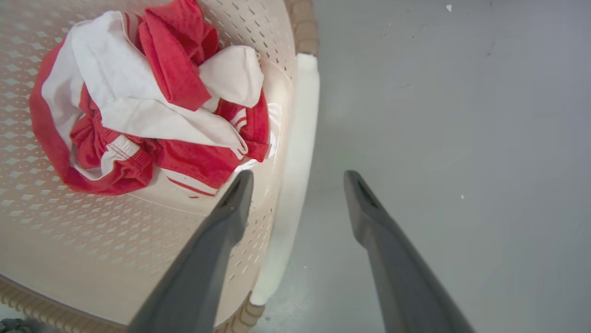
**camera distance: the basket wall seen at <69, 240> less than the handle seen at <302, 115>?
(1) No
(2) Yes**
(1) No

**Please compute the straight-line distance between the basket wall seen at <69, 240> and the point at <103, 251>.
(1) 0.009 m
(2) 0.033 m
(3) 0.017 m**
(2) 0.033 m

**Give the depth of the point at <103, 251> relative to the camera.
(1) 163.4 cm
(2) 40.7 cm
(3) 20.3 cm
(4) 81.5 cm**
(3) 20.3 cm

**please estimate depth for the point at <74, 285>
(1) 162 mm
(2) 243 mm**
(1) 162 mm

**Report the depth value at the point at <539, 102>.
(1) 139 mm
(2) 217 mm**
(2) 217 mm

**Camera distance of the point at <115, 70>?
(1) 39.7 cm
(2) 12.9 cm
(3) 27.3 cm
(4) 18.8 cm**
(4) 18.8 cm

